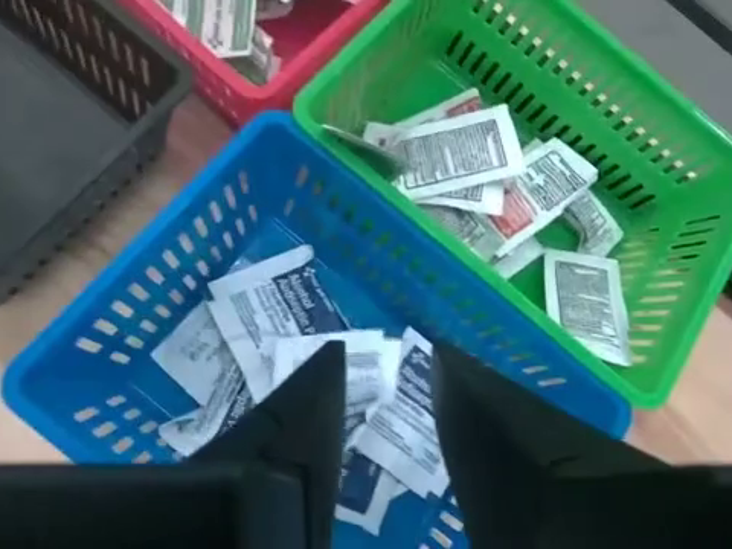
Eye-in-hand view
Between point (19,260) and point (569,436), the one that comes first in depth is point (569,436).
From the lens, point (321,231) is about 190 millimetres away.
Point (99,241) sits 188 millimetres from the camera.
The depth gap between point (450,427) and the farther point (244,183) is 72 millimetres.
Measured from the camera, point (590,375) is 159 millimetres away.
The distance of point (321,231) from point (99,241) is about 87 millimetres.
